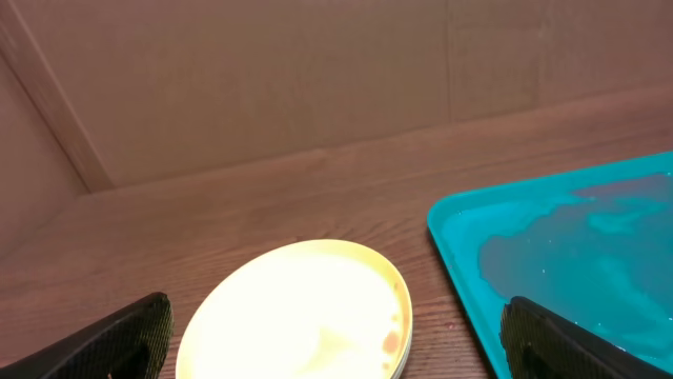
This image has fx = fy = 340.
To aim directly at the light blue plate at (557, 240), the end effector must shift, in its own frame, down.
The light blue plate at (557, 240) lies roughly 11.8 inches from the fingertips.
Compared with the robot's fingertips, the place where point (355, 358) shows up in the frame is lower.
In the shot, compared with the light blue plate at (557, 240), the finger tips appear lower.
